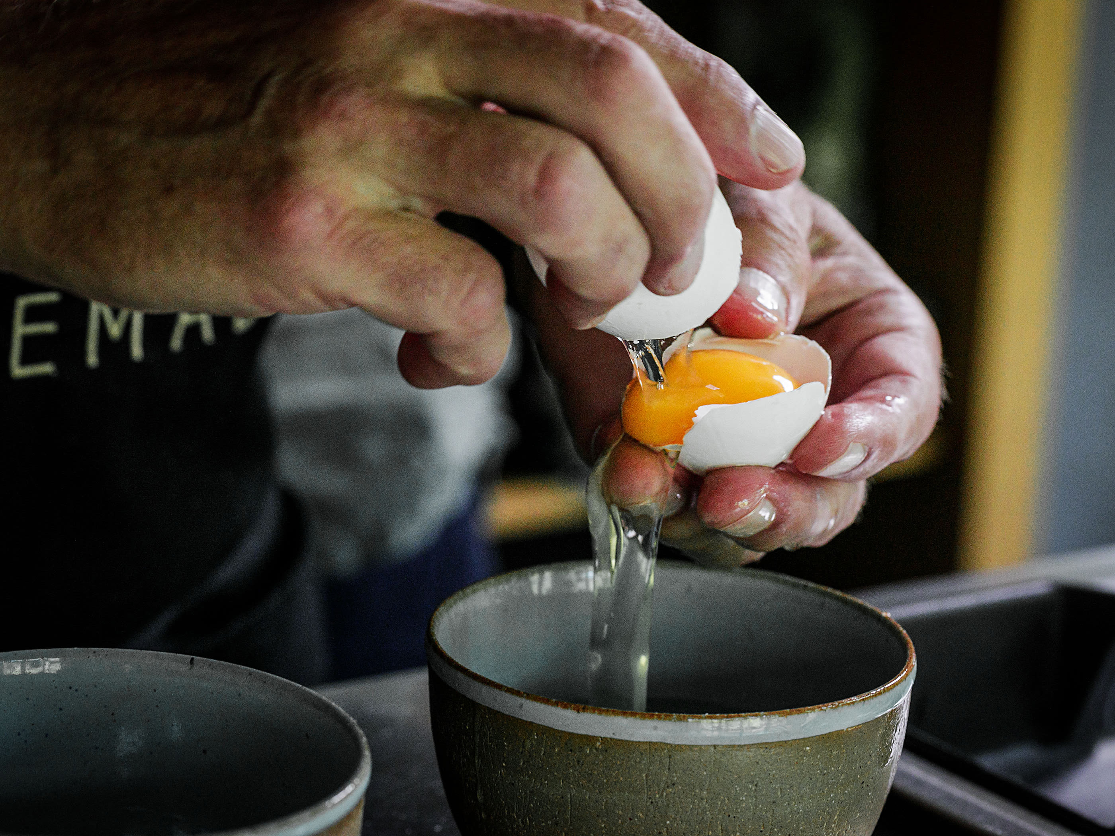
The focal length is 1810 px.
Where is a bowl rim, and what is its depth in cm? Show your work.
Location: (664, 720)
Edges: (429, 667), (908, 693)
Size in the image = √((908 − 429)² + (693 − 667)²) = 480 px
True size ≈ 9.8 cm
Distance = focal length × true size ÷ size in the image = 1810 × 9.8 ÷ 480 = 37.0 cm
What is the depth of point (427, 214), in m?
0.368
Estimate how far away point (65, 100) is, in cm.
37.0
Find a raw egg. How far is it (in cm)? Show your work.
Location: (732, 399)
Edges: (624, 421), (830, 379)
Size in the image = √((830 − 624)² + (421 − 379)²) = 210 px
True size ≈ 5.3 cm
Distance = focal length × true size ÷ size in the image = 1810 × 5.3 ÷ 210 = 45.7 cm
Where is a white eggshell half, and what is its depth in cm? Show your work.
Location: (685, 302)
Edges: (598, 327), (740, 253)
Size in the image = √((740 − 598)² + (327 − 253)²) = 160 px
True size ≈ 3.6 cm
Distance = focal length × true size ÷ size in the image = 1810 × 3.6 ÷ 160 = 40.7 cm
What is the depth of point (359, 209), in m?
0.360
